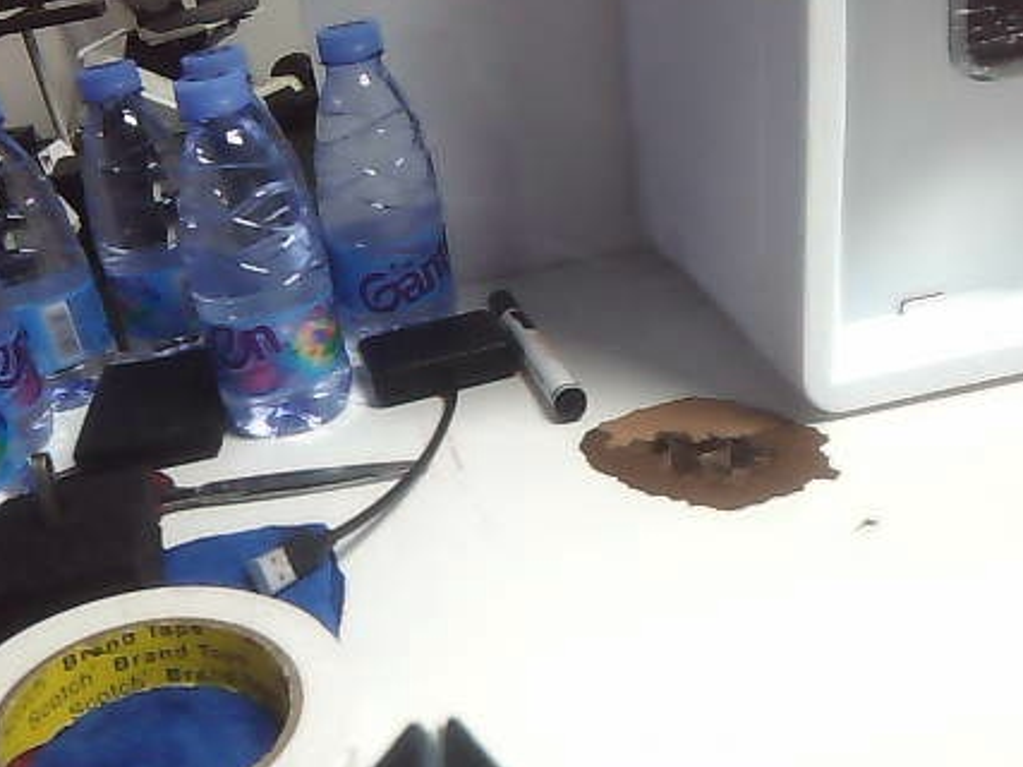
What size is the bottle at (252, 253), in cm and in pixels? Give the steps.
Real span: about 16.4 cm
Edges: (215, 77), (291, 431)
Apparent span = sqrt((291 - 215)^2 + (431 - 77)^2) = 362 px
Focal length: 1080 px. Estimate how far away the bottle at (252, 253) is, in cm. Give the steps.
Distance = focal length * real span / apparent span = 1080 * 16.4 / 362 = 48.9 cm
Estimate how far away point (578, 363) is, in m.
0.540
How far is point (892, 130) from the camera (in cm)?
43.3
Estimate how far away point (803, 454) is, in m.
0.437
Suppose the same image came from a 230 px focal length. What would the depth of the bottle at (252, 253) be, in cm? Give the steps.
Distance = focal length * real span / apparent span = 230 * 16.4 / 362 = 10.4 cm
